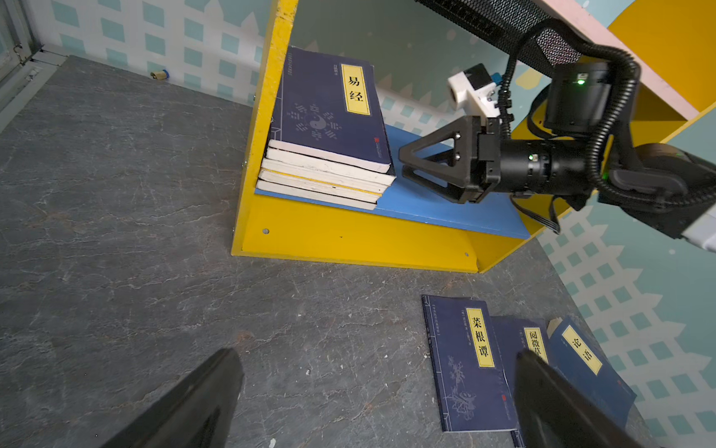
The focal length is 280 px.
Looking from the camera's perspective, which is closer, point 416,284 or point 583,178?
point 583,178

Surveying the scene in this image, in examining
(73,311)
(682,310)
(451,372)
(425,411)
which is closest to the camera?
(73,311)

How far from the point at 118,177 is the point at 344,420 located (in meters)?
0.43

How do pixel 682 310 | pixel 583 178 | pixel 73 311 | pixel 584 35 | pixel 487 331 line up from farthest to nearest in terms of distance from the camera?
pixel 682 310, pixel 487 331, pixel 73 311, pixel 583 178, pixel 584 35

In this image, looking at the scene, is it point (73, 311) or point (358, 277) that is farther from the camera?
point (358, 277)

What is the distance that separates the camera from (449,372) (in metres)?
0.44

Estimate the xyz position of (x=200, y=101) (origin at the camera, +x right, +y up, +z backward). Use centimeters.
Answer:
(-30.4, 22.5, -55.1)

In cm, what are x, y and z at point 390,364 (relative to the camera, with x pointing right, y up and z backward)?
(4.9, -19.1, -42.0)

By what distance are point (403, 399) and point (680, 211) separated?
363mm

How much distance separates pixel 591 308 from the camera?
0.71m

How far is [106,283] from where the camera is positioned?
0.34m

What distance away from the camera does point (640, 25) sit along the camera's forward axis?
0.38 metres

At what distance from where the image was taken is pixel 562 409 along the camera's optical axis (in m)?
0.07

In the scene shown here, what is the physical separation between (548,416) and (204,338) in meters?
0.36

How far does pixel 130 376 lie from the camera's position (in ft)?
1.00

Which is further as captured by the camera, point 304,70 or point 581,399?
point 304,70

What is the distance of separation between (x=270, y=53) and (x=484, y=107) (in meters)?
0.23

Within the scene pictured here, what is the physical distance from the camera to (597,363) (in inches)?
22.15

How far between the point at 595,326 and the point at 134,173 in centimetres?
103.1

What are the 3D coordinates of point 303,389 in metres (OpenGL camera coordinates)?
(-0.064, -0.187, -0.356)

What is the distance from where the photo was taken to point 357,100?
1.151 ft

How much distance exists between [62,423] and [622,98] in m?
0.56

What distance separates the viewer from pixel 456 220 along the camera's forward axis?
0.44 meters
